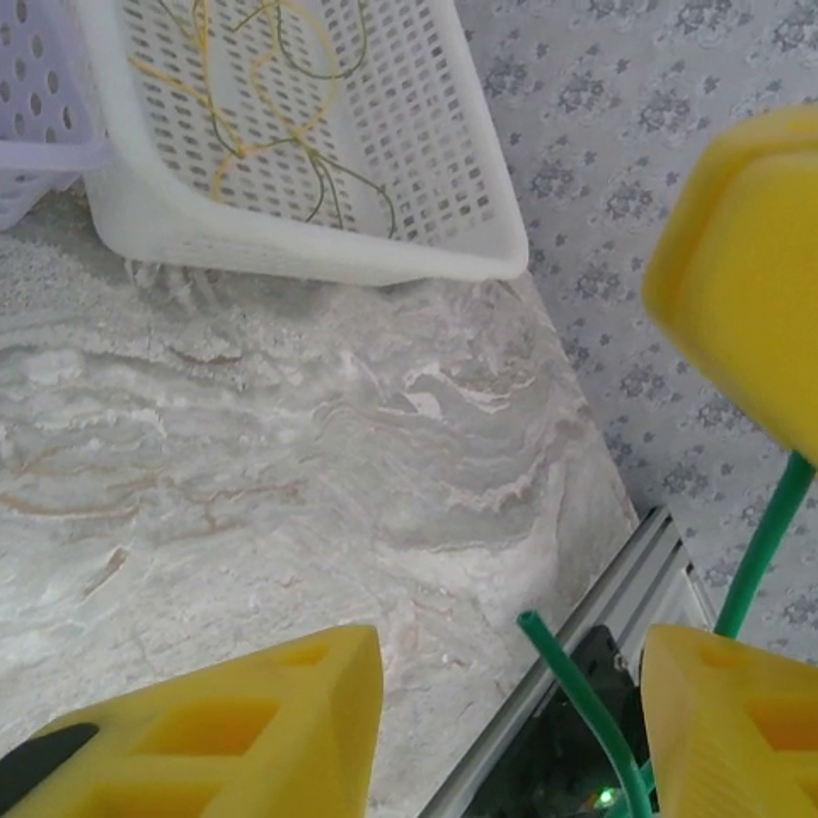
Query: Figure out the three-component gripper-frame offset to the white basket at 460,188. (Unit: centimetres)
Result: 3.4 centimetres left / 1.2 centimetres up / 40.4 centimetres forward
